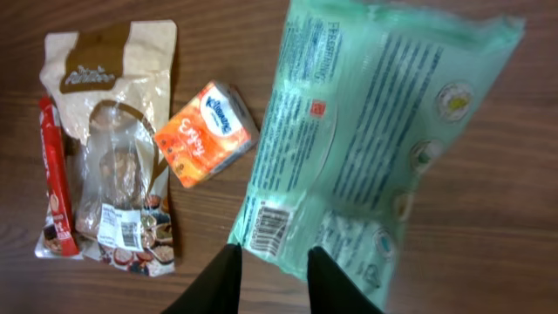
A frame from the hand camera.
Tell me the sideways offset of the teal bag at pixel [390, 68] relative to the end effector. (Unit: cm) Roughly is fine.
Right 4 cm
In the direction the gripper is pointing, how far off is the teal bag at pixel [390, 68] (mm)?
24 mm
